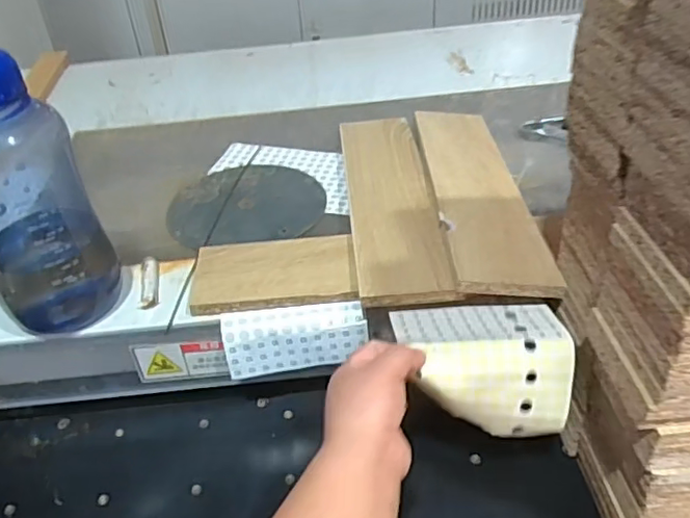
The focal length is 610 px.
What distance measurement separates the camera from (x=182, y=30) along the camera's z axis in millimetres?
2294

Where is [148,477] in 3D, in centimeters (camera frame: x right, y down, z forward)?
(-18.0, 20.0, 55.2)

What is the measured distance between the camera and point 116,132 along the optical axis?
851 mm

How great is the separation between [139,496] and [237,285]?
206 mm

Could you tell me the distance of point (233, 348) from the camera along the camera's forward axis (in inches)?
21.64

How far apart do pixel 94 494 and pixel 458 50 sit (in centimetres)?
84.6

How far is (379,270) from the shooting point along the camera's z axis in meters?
0.548

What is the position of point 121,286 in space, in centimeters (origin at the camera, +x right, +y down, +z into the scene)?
(-22.0, 2.7, 59.4)

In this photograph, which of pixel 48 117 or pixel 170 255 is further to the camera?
pixel 170 255

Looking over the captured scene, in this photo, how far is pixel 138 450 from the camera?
1.882 ft

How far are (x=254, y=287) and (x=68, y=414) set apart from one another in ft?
0.836

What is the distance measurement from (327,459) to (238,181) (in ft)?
1.449

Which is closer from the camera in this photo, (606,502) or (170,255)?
(606,502)

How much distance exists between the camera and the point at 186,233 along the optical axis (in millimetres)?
667

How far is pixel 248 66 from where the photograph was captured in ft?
3.448

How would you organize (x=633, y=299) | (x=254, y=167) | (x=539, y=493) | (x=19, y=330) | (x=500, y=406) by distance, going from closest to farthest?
(x=633, y=299), (x=500, y=406), (x=539, y=493), (x=19, y=330), (x=254, y=167)

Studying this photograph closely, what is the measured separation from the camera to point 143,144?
0.833m

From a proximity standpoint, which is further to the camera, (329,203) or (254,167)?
(254,167)

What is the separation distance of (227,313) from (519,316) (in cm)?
25.6

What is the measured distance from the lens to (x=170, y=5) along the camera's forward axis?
2244 mm

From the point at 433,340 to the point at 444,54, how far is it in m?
0.672

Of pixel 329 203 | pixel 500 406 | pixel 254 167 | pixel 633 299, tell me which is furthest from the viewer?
pixel 254 167

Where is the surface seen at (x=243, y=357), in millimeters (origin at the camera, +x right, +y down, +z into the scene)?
(-92, 89, 553)
